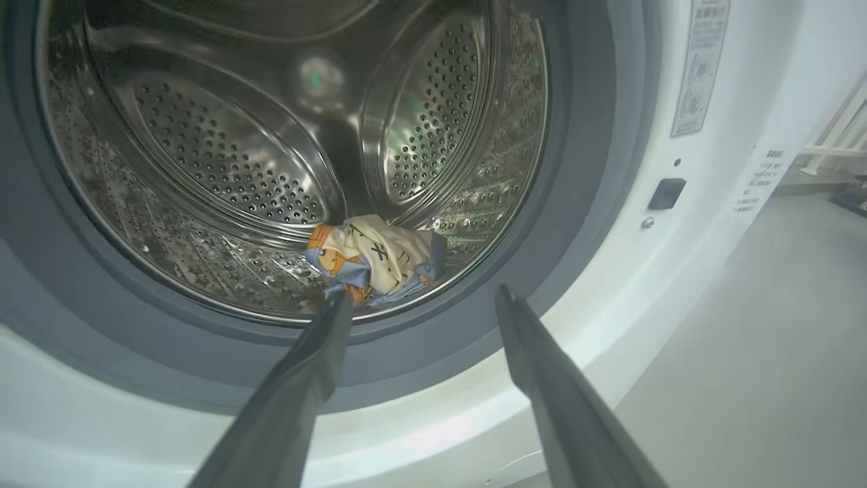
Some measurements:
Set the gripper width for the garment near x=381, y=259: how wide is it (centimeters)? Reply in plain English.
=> In reality, the garment near x=381, y=259 is 7.8 cm wide.
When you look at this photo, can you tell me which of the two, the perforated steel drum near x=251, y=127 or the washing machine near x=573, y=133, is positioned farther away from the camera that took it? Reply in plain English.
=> Looking at the perforated steel drum near x=251, y=127 and the washing machine near x=573, y=133, the one further back is the perforated steel drum.
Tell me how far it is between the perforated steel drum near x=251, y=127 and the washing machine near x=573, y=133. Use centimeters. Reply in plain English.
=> The vector from the perforated steel drum near x=251, y=127 to the washing machine near x=573, y=133 has a length of 40.1 cm.
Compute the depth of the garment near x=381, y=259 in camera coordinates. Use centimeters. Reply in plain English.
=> The garment near x=381, y=259 sits 30.5 cm from the camera.
